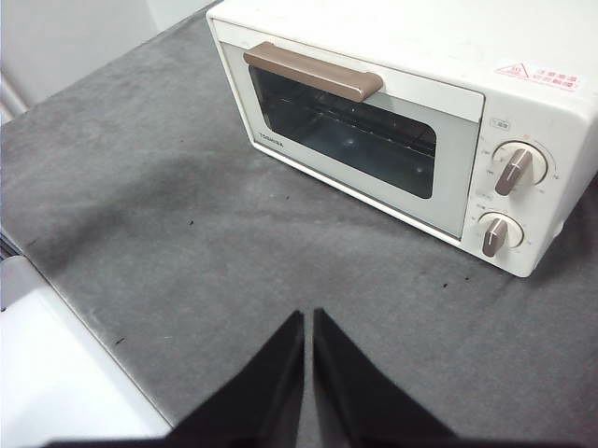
true distance the point at column 12, row 126 to the point at column 399, row 272 ... 0.72 meters
true distance the point at column 77, row 390 to the point at column 576, row 329 ... 0.46 meters
true distance the point at column 99, row 189 to the point at column 177, row 31 ... 0.44 meters
the point at column 99, row 189/the point at column 399, row 272 closer to camera ... The point at column 399, row 272
depth of the point at column 12, row 126 ... 0.74 meters
the point at column 177, row 31 z distance from camera ... 0.87 meters
distance from camera to the point at column 576, row 329 ... 0.36 meters
the point at column 77, row 390 camera depth ... 0.41 meters
